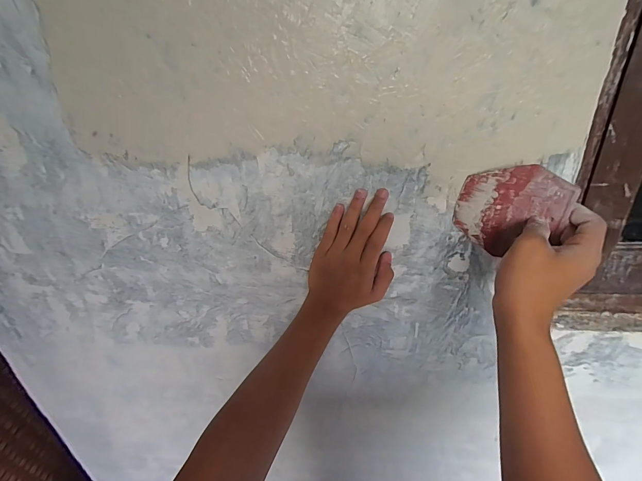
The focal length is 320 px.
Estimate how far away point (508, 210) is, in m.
0.33
